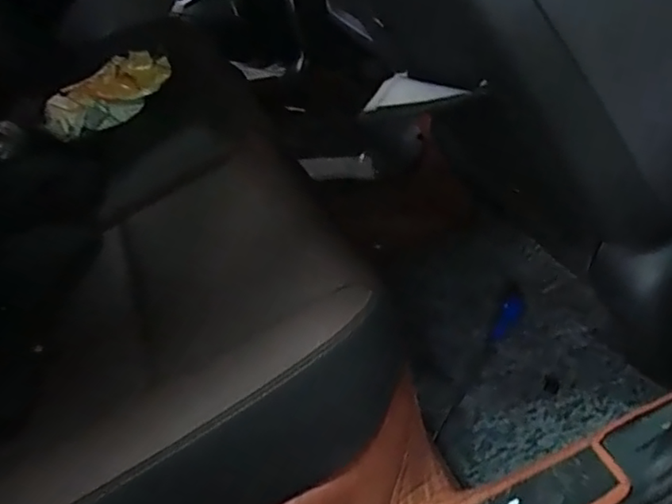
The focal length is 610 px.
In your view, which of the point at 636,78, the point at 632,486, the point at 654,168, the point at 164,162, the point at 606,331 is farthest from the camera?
the point at 164,162

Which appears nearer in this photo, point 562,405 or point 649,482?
point 649,482

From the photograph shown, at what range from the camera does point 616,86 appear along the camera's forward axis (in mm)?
467

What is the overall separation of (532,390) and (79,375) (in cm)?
53.8

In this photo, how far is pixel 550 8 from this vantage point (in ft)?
1.38

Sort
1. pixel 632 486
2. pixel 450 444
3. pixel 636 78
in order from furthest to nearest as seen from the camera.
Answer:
pixel 450 444, pixel 632 486, pixel 636 78

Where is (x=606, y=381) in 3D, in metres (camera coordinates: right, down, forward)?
(0.367, 0.176, 0.796)

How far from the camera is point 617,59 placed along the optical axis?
45.5 centimetres

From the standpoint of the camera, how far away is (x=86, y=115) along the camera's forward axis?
3.240 ft

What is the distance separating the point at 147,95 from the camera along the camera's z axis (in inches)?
39.82

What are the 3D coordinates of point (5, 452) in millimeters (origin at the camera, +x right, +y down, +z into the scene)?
(-276, 168, 565)

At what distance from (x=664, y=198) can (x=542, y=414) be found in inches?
13.35

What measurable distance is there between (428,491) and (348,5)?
1278mm

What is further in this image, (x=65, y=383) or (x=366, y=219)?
(x=366, y=219)

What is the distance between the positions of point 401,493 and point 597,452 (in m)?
0.21

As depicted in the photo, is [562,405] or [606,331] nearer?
[562,405]

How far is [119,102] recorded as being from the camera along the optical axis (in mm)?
1038

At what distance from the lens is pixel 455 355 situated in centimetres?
85.8

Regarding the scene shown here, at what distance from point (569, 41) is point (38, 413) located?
1.835ft

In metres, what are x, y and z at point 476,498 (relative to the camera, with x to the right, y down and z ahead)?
(0.142, 0.246, 0.608)

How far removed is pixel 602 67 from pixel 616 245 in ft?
0.79

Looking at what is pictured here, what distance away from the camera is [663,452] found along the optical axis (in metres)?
0.62

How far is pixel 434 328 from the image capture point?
0.92 metres
